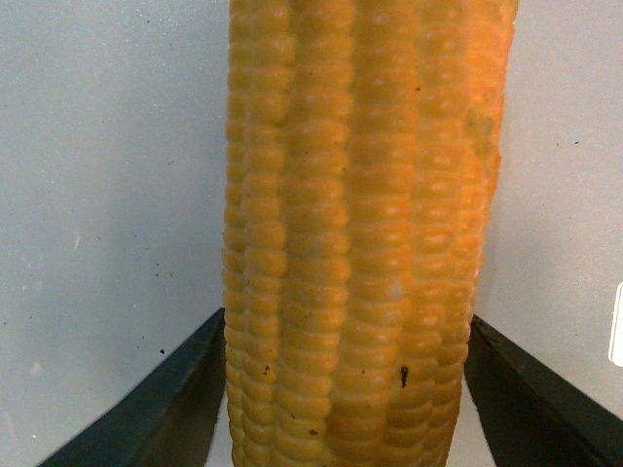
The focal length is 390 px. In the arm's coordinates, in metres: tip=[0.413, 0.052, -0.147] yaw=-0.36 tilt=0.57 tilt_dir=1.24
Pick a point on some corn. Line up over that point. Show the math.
Corn: at (361, 234)
Spot straight below the gripper: (342, 324)
Offset right in the picture ≈ -0.001 m
Offset up in the picture ≈ 0.021 m
Picture right, in the arm's axes = (cos(yaw), sin(yaw)) = (cos(-0.36), sin(-0.36)) = (0.936, -0.352)
Picture up, in the arm's axes = (-sin(yaw), cos(yaw)) = (0.352, 0.936)
Move = offset right × picture right + offset up × picture up = -0.001 × (0.936, -0.352) + 0.021 × (0.352, 0.936) = (0.006, 0.020) m
New position = tip + move = (0.413, 0.052) + (0.006, 0.020) = (0.419, 0.072) m
Distance to move = √(0.006² + 0.020²) = 0.021 m
Lined up before moving (within 0.02 m)? 0.021 ≥ 0.02, so no
